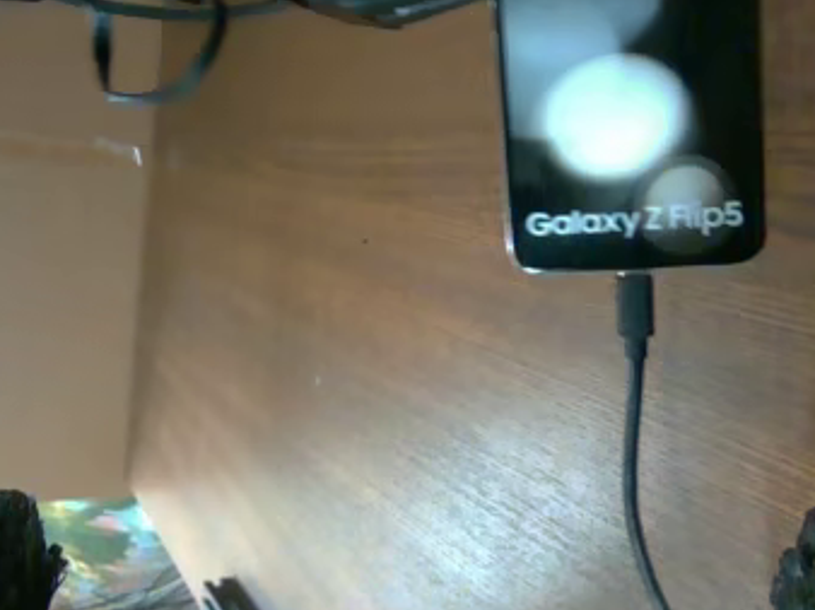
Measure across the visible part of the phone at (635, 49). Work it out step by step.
True span: about 6.7 cm
Edge pixels: (503, 55), (759, 45)
Span in pixels = sqrt((759 - 503)^2 + (55 - 45)^2) = 256 px
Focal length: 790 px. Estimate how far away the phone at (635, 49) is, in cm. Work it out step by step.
Distance from the camera = focal length * true span / span in pixels = 790 * 6.7 / 256 = 20.7 cm
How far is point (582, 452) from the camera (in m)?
0.30
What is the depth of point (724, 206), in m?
0.21
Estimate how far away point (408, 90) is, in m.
0.42
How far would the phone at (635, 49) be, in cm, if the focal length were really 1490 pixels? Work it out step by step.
Distance from the camera = focal length * true span / span in pixels = 1490 * 6.7 / 256 = 39.0 cm
